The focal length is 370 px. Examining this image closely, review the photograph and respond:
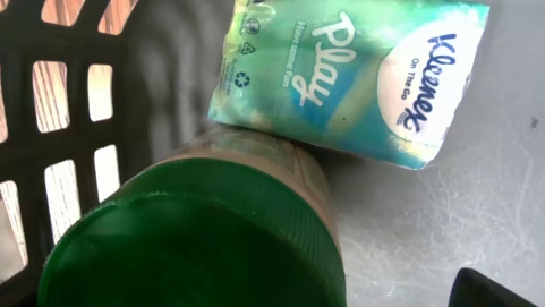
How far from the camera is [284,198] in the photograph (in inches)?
3.11

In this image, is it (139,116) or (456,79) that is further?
(139,116)

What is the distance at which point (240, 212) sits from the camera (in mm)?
66

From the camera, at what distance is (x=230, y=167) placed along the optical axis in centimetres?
8.1

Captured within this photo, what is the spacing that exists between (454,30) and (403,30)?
15 millimetres

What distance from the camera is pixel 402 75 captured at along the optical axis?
0.366 ft

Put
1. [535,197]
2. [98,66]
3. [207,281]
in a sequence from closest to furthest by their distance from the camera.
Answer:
[207,281], [98,66], [535,197]

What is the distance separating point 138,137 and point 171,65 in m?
0.032

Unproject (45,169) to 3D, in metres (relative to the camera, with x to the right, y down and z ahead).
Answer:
(-0.066, 0.005, 0.102)

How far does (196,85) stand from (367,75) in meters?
0.068

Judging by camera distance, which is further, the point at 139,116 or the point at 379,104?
the point at 139,116

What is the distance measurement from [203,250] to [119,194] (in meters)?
0.021

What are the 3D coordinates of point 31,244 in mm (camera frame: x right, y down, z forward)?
(-67, 25, 98)

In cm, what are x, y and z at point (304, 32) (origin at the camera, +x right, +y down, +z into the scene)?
(0.9, -3.6, 11.0)

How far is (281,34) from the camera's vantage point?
111 millimetres

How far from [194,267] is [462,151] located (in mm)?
115

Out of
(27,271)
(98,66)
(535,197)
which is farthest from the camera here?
(535,197)

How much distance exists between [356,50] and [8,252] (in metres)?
0.225

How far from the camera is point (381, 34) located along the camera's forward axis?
0.109 m

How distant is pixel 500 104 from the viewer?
137mm

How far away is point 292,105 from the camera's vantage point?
0.115 meters

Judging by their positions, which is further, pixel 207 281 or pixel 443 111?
pixel 443 111

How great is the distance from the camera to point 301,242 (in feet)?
0.228
